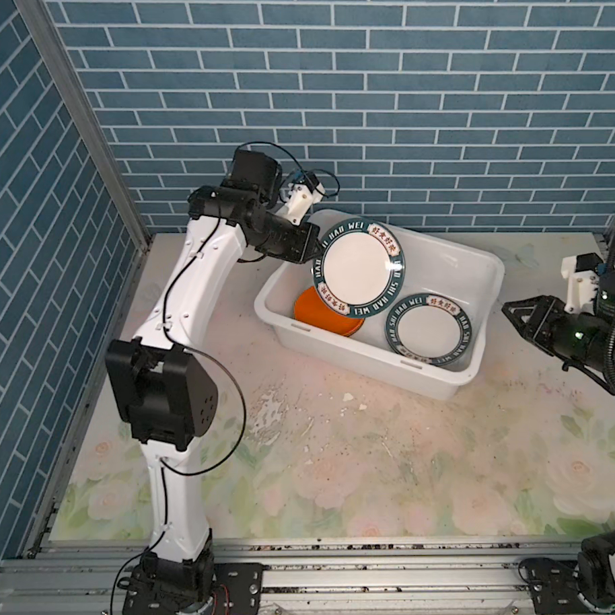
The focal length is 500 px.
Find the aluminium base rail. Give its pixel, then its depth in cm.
(311, 585), 76.5 cm
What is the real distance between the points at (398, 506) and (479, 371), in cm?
26.6
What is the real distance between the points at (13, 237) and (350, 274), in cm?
64.3
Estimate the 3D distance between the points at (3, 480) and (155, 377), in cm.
43.2
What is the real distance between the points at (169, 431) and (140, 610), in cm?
37.9
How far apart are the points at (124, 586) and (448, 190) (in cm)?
97.0
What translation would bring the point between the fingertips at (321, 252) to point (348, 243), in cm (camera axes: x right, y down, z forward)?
4.7, -1.6, 1.2
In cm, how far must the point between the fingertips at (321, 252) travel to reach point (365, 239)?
8.7
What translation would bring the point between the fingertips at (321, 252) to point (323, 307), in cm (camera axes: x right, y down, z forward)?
0.4, 9.6, -0.1
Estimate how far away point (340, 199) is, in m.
1.186
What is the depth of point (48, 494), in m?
0.884
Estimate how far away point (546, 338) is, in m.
0.653
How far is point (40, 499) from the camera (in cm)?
87.1
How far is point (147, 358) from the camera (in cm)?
54.9
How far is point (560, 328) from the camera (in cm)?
64.1
